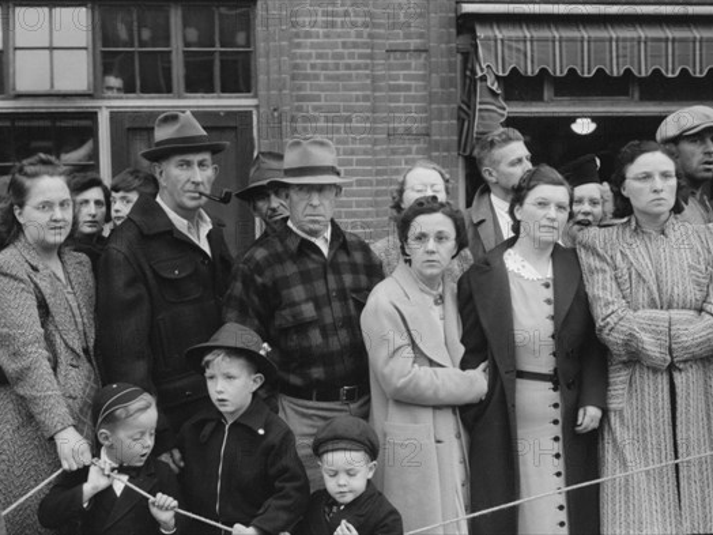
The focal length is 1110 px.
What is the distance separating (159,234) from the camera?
189 inches

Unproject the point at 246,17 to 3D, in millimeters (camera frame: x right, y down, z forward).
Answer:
(-801, -1830, 8158)

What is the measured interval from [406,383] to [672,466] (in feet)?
4.02

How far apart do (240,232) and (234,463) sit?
3.73 meters

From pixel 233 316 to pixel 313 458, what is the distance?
0.70 metres

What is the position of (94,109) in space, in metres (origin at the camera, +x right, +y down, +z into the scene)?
(-1.88, -1.13, 8.02)

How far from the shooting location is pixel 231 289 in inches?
189

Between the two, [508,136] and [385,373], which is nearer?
[385,373]

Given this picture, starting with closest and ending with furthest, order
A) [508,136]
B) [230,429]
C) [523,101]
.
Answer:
[230,429]
[508,136]
[523,101]

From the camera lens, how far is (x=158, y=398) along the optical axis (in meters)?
4.76

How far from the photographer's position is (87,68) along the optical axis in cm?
802

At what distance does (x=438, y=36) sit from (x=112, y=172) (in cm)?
257

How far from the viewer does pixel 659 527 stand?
15.4 feet

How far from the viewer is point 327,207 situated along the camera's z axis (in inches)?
195

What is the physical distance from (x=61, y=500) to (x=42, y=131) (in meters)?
4.30

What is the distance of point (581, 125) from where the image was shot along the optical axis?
8443mm

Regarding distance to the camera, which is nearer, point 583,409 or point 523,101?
point 583,409

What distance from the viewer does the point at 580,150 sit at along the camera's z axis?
27.7ft

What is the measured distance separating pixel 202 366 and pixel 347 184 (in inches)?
142

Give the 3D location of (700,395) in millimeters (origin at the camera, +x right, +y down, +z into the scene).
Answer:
(1477, 550, 4777)

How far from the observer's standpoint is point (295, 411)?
479 cm

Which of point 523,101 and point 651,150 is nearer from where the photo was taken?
point 651,150

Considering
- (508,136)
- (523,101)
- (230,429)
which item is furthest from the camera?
(523,101)
